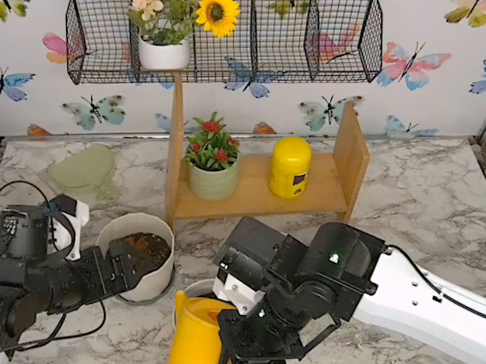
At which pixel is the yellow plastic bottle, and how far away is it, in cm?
(291, 156), 95.9 cm
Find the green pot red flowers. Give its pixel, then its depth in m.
(212, 154), 0.938 m
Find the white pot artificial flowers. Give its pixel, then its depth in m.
(164, 18), 0.968 m
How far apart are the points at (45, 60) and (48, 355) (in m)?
0.60
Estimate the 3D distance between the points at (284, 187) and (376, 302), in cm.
54.6
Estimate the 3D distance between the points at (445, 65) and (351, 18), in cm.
27.6
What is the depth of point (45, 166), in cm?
118.2
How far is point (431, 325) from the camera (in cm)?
45.5
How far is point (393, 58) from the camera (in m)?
1.11
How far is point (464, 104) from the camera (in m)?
1.18
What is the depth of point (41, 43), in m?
1.07
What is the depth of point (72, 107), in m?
1.21
